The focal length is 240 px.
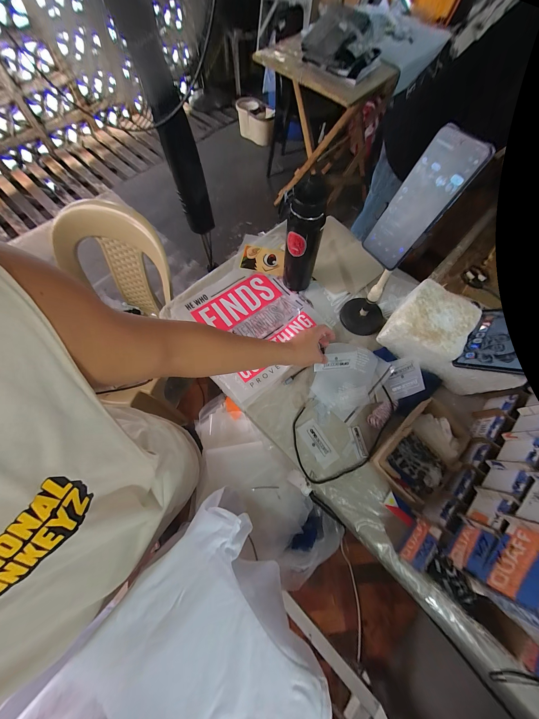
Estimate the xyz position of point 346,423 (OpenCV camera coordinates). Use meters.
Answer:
(0.174, 0.144, 0.539)

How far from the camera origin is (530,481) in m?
0.351

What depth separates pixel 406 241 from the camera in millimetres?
365

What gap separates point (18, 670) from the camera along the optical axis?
22.3cm

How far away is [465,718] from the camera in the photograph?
679 millimetres

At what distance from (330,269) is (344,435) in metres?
0.461

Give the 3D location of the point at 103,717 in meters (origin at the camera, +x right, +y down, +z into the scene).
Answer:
(-0.192, 0.413, 0.277)

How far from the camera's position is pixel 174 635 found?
30.1 centimetres

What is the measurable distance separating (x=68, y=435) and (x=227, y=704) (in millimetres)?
379

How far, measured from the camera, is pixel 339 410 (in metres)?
0.547

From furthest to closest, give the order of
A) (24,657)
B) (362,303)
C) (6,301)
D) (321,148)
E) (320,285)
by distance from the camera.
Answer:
(321,148), (320,285), (362,303), (24,657), (6,301)

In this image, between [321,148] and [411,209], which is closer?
[411,209]

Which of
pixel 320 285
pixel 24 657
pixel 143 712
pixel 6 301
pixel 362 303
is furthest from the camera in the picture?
pixel 320 285

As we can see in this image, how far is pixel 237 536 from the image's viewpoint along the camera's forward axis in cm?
38.8

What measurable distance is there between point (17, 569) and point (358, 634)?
56.64 inches

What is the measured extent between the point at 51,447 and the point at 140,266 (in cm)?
81.9

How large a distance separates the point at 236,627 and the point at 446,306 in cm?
64.8

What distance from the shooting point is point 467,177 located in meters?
0.301

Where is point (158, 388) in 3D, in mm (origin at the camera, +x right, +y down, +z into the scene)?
(-415, 109, 891)

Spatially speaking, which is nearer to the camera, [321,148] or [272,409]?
[272,409]

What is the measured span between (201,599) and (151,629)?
0.230 feet

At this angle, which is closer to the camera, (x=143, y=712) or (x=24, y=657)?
(x=24, y=657)

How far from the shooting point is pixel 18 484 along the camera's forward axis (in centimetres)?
14.6
